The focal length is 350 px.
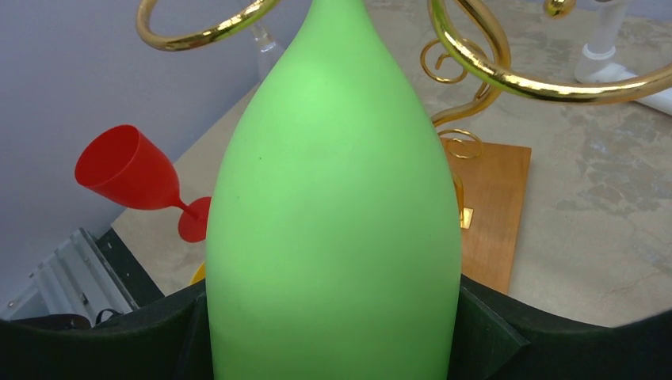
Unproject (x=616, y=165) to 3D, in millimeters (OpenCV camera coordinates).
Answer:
(304, -31, 377)

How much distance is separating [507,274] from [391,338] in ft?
0.989

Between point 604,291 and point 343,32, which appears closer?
point 343,32

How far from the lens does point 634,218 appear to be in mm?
344

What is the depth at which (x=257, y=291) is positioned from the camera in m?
0.073

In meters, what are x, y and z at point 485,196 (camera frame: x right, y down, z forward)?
(0.159, 0.003, 0.380)

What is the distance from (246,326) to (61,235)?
630 millimetres

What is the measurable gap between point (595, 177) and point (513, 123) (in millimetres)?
115

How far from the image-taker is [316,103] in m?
0.074

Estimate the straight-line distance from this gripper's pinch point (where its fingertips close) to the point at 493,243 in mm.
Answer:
259

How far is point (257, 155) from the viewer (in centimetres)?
7.5

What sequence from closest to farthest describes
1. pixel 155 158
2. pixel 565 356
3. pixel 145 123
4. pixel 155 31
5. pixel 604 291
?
pixel 565 356
pixel 604 291
pixel 155 158
pixel 155 31
pixel 145 123

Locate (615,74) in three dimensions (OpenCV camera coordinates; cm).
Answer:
(32.5, -14.2, 40.4)

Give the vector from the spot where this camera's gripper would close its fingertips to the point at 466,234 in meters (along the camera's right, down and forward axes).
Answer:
(0.134, 0.007, 0.217)

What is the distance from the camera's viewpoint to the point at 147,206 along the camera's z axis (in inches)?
15.86

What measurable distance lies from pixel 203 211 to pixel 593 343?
510 millimetres

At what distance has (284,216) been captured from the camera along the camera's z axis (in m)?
0.071

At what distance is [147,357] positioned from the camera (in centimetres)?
8.0

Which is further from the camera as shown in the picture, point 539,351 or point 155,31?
point 155,31

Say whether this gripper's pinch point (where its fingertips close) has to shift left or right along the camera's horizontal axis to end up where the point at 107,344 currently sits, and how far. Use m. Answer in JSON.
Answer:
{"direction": "left", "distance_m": 0.044}

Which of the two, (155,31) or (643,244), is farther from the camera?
(155,31)

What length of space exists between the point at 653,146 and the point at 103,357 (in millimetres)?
507

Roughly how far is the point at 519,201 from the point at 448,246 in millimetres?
327

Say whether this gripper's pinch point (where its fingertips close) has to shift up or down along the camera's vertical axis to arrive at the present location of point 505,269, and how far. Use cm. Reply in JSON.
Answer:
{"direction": "down", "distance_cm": 3.8}

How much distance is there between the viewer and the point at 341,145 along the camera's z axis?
71mm

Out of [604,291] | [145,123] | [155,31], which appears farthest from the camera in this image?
[145,123]

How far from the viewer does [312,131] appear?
0.237ft
